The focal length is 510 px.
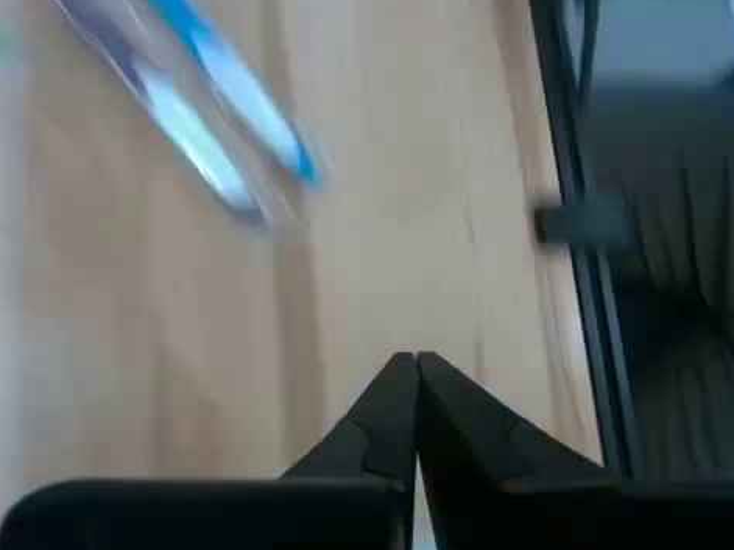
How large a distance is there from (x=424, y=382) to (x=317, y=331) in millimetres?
120

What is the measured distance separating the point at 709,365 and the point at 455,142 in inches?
15.73

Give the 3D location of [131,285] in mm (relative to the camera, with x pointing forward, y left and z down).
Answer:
(188, 87, 4)

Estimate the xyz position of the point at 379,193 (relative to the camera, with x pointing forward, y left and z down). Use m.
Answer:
(0.224, -0.006, -0.036)

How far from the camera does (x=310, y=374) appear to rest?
0.201 meters

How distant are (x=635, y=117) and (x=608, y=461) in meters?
0.371

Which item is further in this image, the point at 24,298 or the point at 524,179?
the point at 524,179

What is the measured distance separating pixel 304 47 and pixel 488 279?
13.4cm

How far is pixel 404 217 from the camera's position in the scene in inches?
8.87

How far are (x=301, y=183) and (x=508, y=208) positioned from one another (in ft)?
0.328

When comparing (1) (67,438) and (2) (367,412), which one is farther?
(1) (67,438)

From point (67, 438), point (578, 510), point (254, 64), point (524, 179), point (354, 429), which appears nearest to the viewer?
point (578, 510)

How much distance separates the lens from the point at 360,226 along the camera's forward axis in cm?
21.8

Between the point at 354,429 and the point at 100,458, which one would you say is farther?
the point at 100,458

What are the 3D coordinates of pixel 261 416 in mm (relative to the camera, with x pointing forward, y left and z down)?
(192, 40, 54)

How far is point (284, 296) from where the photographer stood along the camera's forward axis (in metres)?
0.203

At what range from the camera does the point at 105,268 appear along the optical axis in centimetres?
18.6

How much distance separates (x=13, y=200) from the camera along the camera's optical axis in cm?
18.2

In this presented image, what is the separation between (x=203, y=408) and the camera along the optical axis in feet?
0.613

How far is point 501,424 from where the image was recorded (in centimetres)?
7.1

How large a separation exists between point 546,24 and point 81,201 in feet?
0.795

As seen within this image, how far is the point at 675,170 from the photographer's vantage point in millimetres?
478

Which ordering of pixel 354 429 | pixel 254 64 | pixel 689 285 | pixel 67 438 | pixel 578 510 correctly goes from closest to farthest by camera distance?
pixel 578 510 < pixel 354 429 < pixel 67 438 < pixel 254 64 < pixel 689 285
